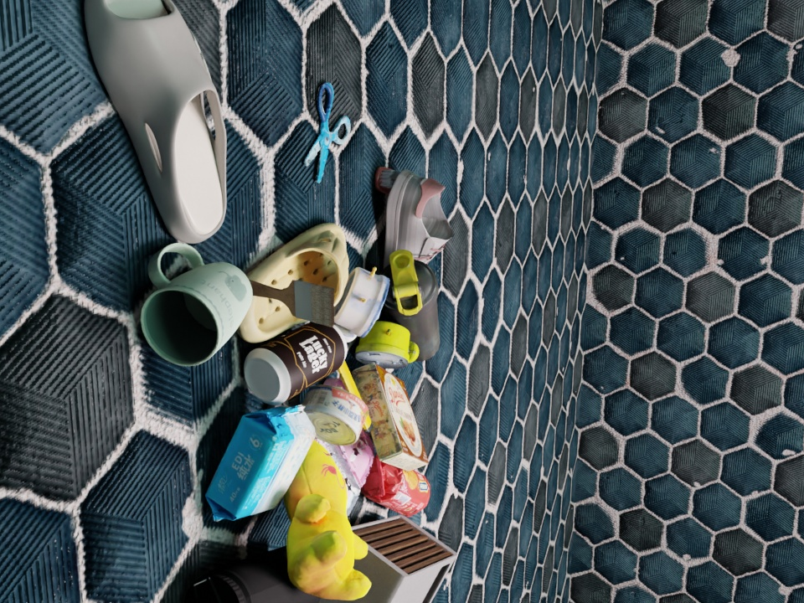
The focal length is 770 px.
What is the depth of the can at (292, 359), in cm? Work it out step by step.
Edge pixels: (248, 390), (344, 330)
Actual size parallel to the image plane ≈ 13.8 cm
Apparent size = sqrt((344 - 248)^2 + (390 - 330)^2) = 113 px
Depth = focal length * actual size / apparent size = 770 * 13.8 / 113 = 94.0 cm
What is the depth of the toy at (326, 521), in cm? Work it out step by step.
Edge pixels: (317, 440), (330, 599)
Actual size parallel to the image plane ≈ 19.5 cm
Apparent size = sqrt((330 - 317)^2 + (599 - 440)^2) = 160 px
Depth = focal length * actual size / apparent size = 770 * 19.5 / 160 = 93.8 cm
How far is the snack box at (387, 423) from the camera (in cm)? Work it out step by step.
Edge pixels: (373, 363), (405, 469)
Actual size parallel to the image plane ≈ 17.1 cm
Apparent size = sqrt((405 - 373)^2 + (469 - 363)^2) = 111 px
Depth = focal length * actual size / apparent size = 770 * 17.1 / 111 = 118.6 cm
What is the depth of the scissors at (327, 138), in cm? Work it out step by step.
Edge pixels: (333, 86), (315, 181)
Actual size parallel to the image plane ≈ 12.9 cm
Apparent size = sqrt((333 - 315)^2 + (181 - 86)^2) = 97 px
Depth = focal length * actual size / apparent size = 770 * 12.9 / 97 = 102.4 cm
